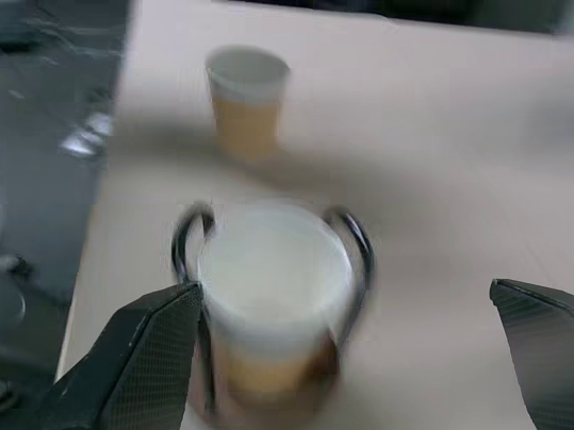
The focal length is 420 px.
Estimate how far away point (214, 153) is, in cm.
41.4
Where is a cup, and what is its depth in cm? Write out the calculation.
Location: (247, 77)
Endpoints: (233, 157), (251, 47)
Span in the image = sqrt((251 - 233)^2 + (157 - 47)^2) = 111 px
Actual span ≈ 10.1 cm
Distance = focal length * actual span / span in the image = 420 * 10.1 / 111 = 38.2 cm
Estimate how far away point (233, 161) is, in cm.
41.2
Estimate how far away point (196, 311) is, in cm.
9.9
